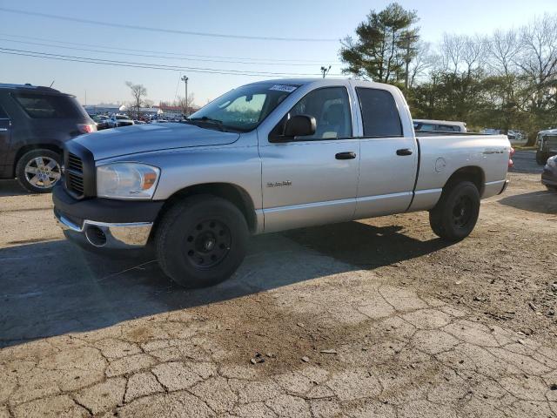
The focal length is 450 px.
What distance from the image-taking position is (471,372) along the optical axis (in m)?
2.94

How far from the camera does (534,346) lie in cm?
333

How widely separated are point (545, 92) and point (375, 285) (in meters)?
43.5

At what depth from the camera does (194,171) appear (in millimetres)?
3771

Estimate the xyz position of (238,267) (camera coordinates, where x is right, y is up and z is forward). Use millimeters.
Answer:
(-397, -589, 4559)

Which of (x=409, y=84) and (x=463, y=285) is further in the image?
(x=409, y=84)

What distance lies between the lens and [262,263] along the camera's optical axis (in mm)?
4867

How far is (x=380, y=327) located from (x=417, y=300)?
75cm

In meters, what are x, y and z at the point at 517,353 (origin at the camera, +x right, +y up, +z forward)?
(1.68, -1.02, 3.20)

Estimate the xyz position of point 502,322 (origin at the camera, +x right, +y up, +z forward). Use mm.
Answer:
(1820, -923, 3695)

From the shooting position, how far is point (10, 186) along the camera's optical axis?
30.0 ft

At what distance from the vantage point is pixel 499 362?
3064mm

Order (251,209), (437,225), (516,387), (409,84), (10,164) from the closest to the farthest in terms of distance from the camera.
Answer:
(516,387)
(251,209)
(437,225)
(10,164)
(409,84)

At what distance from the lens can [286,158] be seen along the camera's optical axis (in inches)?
169

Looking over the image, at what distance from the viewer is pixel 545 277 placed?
4.77 m

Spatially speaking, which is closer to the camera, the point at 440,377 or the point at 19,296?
the point at 440,377

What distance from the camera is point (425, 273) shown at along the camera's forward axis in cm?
481

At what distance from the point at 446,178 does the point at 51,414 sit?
192 inches

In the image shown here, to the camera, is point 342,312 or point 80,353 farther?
point 342,312

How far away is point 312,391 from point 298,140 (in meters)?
2.45

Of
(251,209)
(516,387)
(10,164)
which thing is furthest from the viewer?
(10,164)

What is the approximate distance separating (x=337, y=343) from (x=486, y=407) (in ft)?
3.34

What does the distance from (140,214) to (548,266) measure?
4435mm
